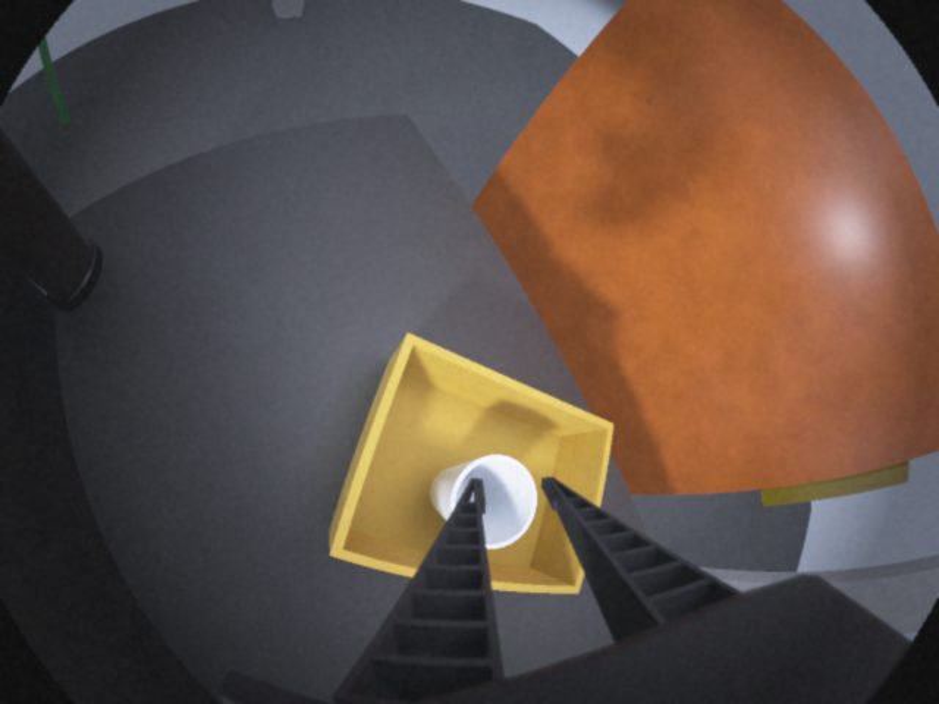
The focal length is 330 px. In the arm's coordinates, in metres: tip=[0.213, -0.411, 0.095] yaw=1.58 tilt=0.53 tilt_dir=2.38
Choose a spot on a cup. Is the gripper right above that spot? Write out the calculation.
Cup: at (501, 492)
Spot straight below the gripper: (405, 468)
Gap right in the picture ≈ 0.075 m
Gap up in the picture ≈ -0.019 m
Picture right, in the arm's axes = (cos(yaw), sin(yaw)) = (cos(1.58), sin(1.58)) = (-0.009, 1.000)
Picture up, in the arm's axes = (-sin(yaw), cos(yaw)) = (-1.000, -0.009)
Move = gap right * picture right + gap up * picture up = 0.075 * (-0.009, 1.000) + (-0.019) * (-1.000, -0.009) = (0.018, 0.075) m
Goal = tip + move = (0.213, -0.411) + (0.018, 0.075) = (0.231, -0.336) m
Length of the move = sqrt(0.018^2 + 0.075^2) = 0.077 m
Lined up (within 0.02 m)? 0.077 >= 0.02, so no
